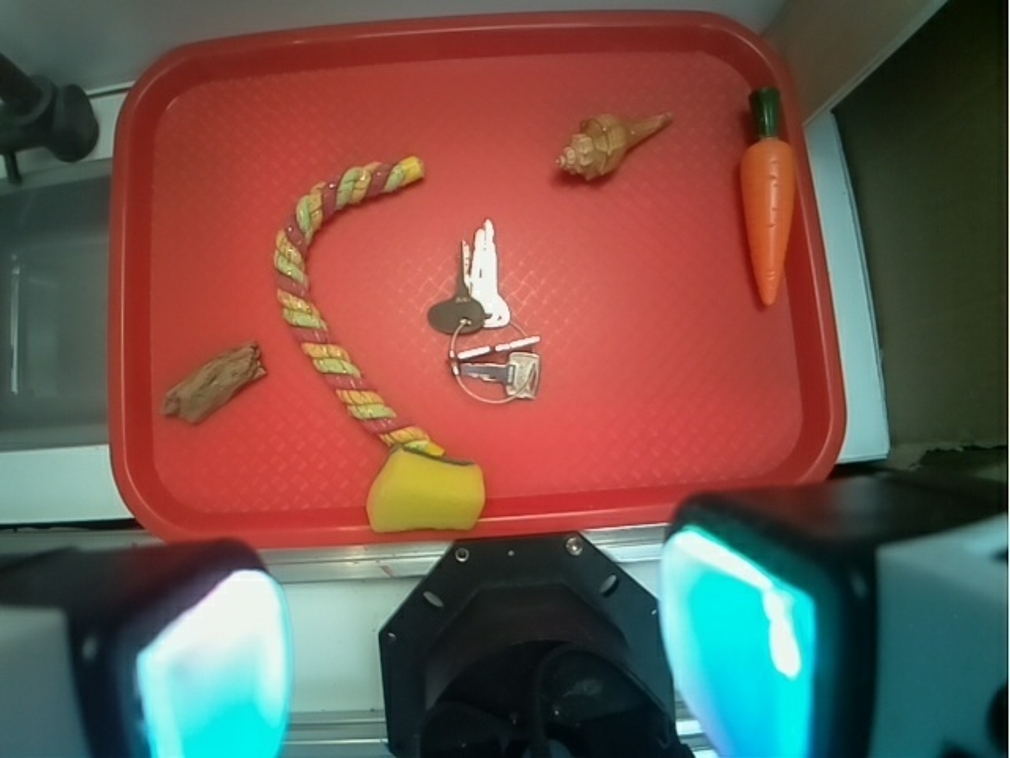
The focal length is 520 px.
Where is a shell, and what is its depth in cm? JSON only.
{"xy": [608, 146], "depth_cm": 28.0}
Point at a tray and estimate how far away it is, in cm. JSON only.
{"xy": [172, 474], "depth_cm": 28.8}
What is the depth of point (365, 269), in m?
0.30
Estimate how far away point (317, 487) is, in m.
0.29
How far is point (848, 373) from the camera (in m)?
0.30
